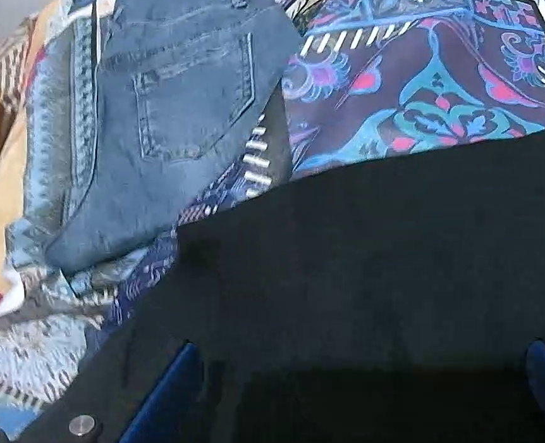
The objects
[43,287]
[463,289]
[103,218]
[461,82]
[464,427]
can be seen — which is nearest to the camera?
[464,427]

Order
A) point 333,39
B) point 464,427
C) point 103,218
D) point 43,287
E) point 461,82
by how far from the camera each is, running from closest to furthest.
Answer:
point 464,427 < point 461,82 < point 333,39 < point 43,287 < point 103,218

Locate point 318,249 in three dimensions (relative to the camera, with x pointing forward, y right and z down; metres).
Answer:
(0.137, 0.016, 0.010)

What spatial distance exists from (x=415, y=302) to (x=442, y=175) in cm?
5.0

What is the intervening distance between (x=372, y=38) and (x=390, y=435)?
0.664 ft

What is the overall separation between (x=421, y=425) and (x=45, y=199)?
1.130ft

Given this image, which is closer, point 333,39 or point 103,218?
point 333,39

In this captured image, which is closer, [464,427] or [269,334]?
[464,427]

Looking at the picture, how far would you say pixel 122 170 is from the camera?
0.30 metres

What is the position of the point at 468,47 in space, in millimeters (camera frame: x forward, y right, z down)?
(195, 112, -107)

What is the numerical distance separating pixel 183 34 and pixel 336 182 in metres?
0.30

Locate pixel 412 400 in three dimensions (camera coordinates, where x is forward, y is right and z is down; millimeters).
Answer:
(102, 40, 54)

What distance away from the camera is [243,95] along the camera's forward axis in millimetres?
288

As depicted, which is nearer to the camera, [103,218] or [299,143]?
[299,143]

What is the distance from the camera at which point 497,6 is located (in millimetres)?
210

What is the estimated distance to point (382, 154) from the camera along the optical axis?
167mm

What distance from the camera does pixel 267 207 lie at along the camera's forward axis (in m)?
0.16

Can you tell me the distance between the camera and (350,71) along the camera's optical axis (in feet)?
0.66

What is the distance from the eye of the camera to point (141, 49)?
1.160ft

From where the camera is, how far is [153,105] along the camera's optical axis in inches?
12.85

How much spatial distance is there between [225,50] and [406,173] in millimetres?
256

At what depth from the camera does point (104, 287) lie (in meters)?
0.26

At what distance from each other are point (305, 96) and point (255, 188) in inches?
2.32
